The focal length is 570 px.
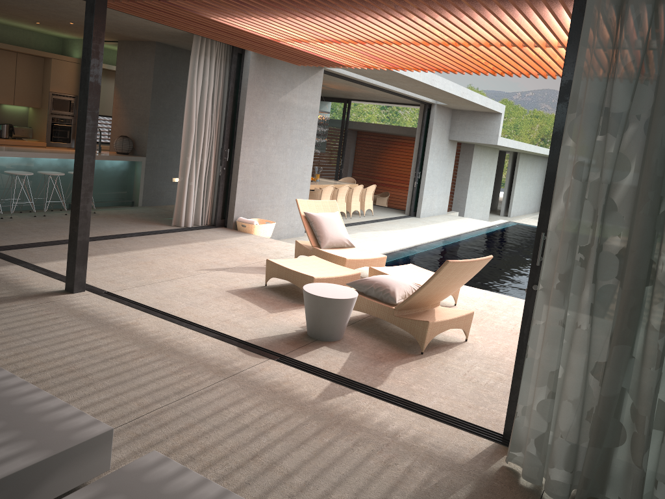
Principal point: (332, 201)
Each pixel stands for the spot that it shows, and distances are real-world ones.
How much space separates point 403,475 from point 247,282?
3.64m

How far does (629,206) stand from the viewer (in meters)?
2.84

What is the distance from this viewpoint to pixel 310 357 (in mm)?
4384

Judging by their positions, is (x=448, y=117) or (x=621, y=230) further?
(x=448, y=117)

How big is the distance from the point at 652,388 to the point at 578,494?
66 cm

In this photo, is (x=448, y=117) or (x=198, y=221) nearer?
(x=198, y=221)

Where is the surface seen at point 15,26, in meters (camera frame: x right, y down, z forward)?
(-5.80, -3.19, 10.51)

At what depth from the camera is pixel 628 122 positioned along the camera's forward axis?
2.81 metres

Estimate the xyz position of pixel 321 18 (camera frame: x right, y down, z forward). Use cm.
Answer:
(-11, -173, 543)

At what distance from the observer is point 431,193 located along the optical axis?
55.8 ft

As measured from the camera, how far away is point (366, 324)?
5346mm

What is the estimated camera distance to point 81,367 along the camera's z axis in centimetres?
370

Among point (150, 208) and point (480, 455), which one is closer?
point (480, 455)

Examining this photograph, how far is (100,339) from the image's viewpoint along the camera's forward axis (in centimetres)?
419

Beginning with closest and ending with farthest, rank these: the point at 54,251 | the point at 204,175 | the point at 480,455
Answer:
the point at 480,455, the point at 54,251, the point at 204,175

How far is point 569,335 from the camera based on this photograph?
2.95 m

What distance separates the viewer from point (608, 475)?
288 cm

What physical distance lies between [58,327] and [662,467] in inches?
156

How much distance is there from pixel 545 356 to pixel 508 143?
1578cm

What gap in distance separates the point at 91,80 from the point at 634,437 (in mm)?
4679

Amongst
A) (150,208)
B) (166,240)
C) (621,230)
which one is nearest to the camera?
(621,230)

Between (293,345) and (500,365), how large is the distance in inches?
67.3

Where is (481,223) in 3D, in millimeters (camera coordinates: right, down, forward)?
(4408, 666, 16971)
